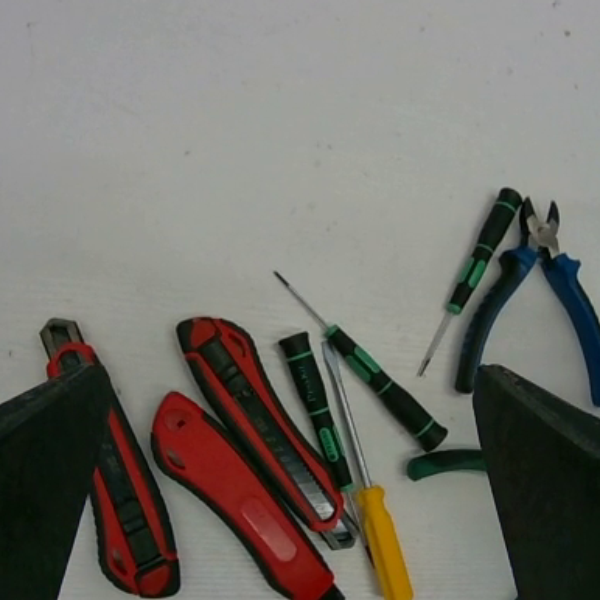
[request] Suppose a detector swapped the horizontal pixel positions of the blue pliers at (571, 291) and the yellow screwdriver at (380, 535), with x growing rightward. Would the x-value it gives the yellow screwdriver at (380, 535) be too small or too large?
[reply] too large
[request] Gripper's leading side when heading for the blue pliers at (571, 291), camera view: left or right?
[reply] right
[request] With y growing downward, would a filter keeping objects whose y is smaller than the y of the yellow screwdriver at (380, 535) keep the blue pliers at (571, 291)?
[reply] yes
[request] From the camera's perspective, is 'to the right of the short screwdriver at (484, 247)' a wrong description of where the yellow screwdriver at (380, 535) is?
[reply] yes
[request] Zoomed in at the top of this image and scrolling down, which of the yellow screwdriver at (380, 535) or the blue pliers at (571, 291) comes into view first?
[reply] the blue pliers
